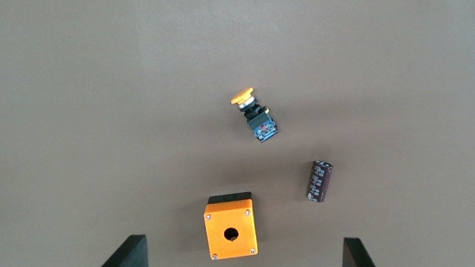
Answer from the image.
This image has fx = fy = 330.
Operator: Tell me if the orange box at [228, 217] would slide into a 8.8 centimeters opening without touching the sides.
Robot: Yes.
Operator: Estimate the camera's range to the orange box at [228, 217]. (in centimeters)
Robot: Approx. 49.1 centimeters.
